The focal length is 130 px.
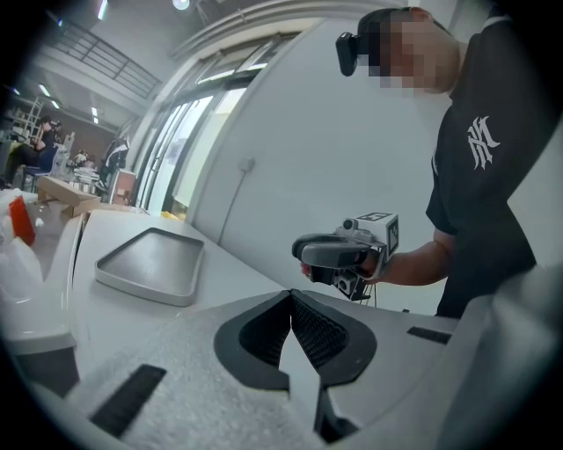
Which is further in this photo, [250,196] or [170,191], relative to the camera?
[170,191]

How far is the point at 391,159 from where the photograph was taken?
21.59 inches

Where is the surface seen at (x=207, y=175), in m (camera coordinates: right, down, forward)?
(-0.555, -0.361, 0.854)

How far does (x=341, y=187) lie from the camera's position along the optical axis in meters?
0.622

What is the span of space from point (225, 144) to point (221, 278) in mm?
912

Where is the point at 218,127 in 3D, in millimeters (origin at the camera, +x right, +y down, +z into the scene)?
(-791, -1195, 1305)

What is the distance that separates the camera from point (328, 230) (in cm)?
62.7

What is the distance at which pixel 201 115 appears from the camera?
133.9 centimetres

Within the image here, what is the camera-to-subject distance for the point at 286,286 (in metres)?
0.664

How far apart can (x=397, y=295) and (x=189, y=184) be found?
203.8cm

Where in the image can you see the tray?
[149, 264]

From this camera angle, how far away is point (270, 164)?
73.8cm

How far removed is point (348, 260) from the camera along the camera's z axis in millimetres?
160

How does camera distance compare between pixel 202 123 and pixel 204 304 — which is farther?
pixel 202 123

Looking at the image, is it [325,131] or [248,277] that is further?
[325,131]

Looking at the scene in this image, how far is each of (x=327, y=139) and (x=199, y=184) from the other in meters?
0.908

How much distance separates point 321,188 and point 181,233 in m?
0.801

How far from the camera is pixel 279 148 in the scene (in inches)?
28.71
